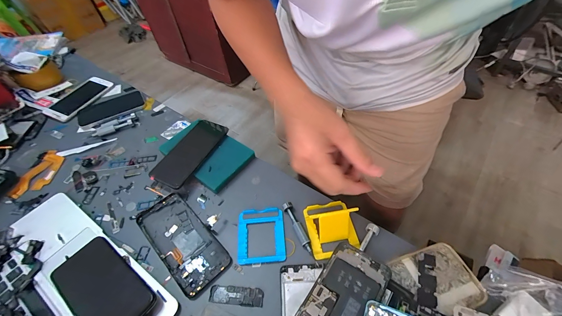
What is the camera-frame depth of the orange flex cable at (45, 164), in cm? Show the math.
Edges: (56, 151), (9, 197)
True span across the line of sight ≈ 13.0 cm
Span in the image = sqrt((56 - 9)^2 + (197 - 151)^2) = 66 px
Focal length ≈ 250 px
Distance from the camera = focal length * true span / span in the image = 250 * 13.0 / 66 = 49.2 cm
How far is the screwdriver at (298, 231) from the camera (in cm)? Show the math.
Edges: (285, 202), (311, 255)
True span across the line of sight ≈ 9.0 cm
Span in the image = sqrt((311 - 285)^2 + (255 - 202)^2) = 59 px
Distance from the camera = focal length * true span / span in the image = 250 * 9.0 / 59 = 38.1 cm
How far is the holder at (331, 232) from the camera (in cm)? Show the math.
Edges: (329, 202), (329, 258)
True span across the line of sight ≈ 8.3 cm
Span in the image = 258 - 202 = 56 px
Distance from the camera = focal length * true span / span in the image = 250 * 8.3 / 56 = 37.1 cm
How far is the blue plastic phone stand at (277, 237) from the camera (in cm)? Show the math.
Edges: (261, 209), (261, 264)
True span across the line of sight ≈ 8.5 cm
Span in the image = 264 - 209 = 55 px
Distance from the camera = focal length * true span / span in the image = 250 * 8.5 / 55 = 38.6 cm
